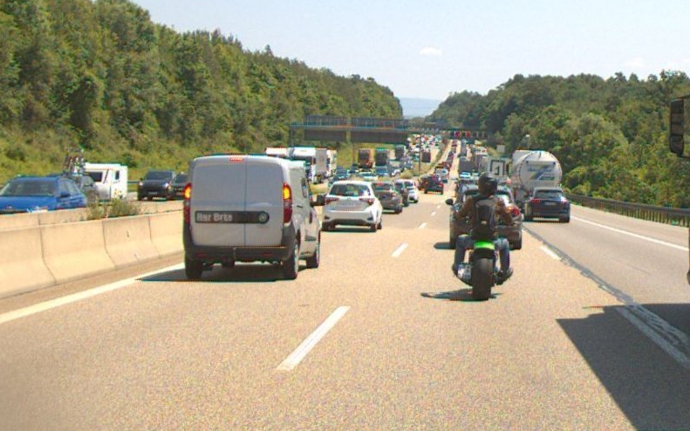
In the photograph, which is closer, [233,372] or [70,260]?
[233,372]

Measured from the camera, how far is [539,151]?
77286mm

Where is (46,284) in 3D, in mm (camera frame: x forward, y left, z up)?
(20355, 4136, -918)

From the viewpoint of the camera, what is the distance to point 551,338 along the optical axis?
14.3 m

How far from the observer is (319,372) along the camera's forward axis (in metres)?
11.7

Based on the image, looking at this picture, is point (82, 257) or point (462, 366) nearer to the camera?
point (462, 366)

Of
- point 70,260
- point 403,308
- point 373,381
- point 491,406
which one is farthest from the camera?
point 70,260

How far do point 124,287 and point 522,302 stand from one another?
611 cm

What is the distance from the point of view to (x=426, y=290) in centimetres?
2056

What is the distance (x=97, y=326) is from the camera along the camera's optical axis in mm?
15420

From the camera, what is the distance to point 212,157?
22.8 meters

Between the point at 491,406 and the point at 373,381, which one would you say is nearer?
the point at 491,406

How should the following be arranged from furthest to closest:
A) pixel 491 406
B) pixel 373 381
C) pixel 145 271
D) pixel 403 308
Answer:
pixel 145 271 > pixel 403 308 > pixel 373 381 > pixel 491 406

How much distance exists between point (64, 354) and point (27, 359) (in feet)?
1.59

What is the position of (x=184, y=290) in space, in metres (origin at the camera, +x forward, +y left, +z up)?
(20.50, 2.26, -1.02)

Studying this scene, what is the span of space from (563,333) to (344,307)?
3773mm

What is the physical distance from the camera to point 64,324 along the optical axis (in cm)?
1589

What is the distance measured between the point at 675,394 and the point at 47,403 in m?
4.52

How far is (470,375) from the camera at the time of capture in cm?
1144

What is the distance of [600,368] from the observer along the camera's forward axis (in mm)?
11874

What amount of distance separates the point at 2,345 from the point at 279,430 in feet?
18.6

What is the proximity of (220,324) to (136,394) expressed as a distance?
5123mm

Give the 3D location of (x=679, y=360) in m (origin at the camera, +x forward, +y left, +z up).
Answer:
(12.37, -2.98, -1.24)
